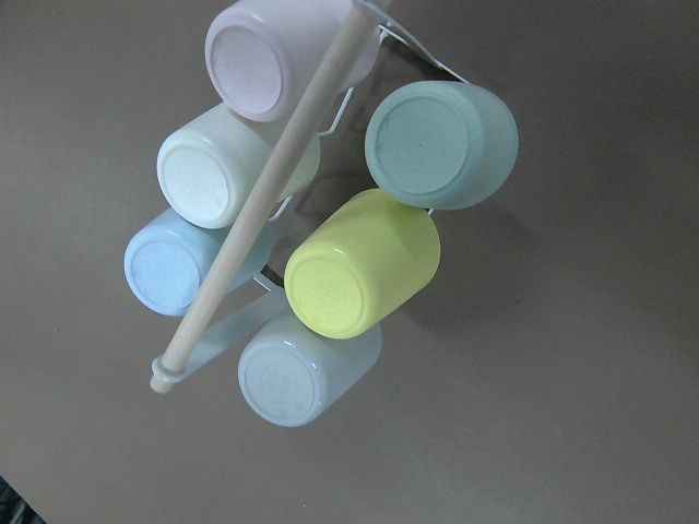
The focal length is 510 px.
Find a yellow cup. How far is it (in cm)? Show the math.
Location: (372, 255)
Endpoints: (327, 221), (396, 307)
Size in pixels = √((396 − 327)² + (307 − 221)²) = 110 px
Actual size ≈ 6.1 cm
Depth = focal length × actual size ÷ size in pixels = 510 × 6.1 ÷ 110 = 28.3 cm
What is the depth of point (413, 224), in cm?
29.9
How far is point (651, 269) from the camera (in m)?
0.359
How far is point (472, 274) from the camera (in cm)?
39.9
